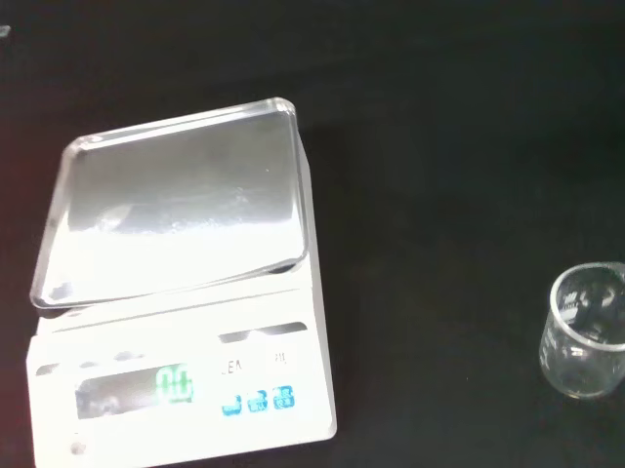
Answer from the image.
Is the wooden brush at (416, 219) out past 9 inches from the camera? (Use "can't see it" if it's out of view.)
can't see it

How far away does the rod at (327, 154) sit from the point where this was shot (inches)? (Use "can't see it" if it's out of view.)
can't see it

Find the real distance, not the image one, between the surface at (289, 438) and the surface at (524, 308). Answer in inches.
7.0 inches.

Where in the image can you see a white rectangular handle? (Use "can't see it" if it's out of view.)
can't see it

What depth does the camera see the surface at (42, 387) at (inches)?
14.9 inches.

